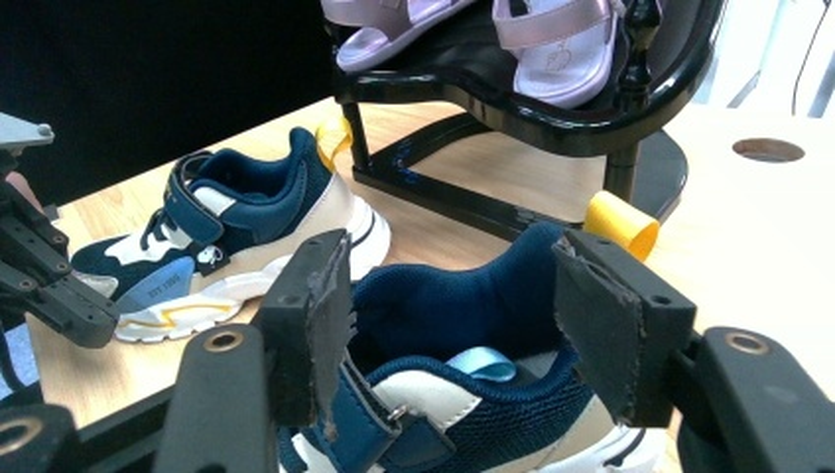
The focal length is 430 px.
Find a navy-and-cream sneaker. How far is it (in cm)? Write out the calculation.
Position in the image: (178, 270)
Opposite edges: (199, 154), (247, 298)
Size in pixels = sqrt((247 - 199)**2 + (298 - 154)**2) = 152 px
Real size ~ 10.2 cm
Distance = focal length * real size / size in pixels = 430 * 10.2 / 152 = 28.9 cm
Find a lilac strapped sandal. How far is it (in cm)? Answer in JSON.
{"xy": [558, 38], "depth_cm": 21.2}
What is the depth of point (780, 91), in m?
1.803
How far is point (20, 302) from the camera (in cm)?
23.0
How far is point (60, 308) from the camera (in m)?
0.234
